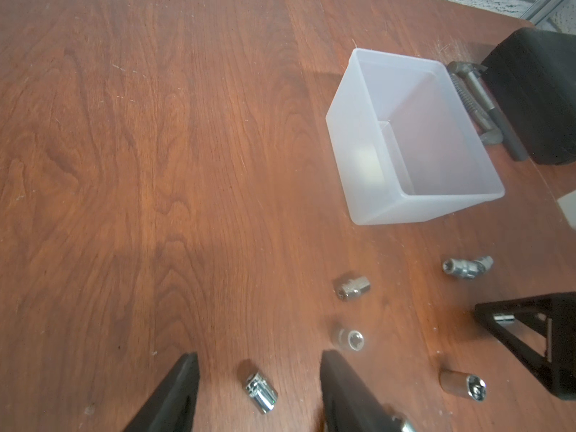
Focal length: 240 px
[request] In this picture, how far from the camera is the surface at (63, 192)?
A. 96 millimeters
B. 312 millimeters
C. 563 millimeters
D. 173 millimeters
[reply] D.
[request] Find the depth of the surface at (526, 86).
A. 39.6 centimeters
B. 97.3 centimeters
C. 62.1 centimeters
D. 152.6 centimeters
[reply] A.
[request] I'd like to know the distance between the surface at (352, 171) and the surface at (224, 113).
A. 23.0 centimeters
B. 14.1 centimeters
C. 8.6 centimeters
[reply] B.
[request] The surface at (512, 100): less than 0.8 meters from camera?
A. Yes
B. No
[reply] A.
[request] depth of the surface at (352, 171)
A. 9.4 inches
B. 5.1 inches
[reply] A.
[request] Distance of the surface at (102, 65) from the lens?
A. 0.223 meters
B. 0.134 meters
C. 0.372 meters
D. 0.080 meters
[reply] A.
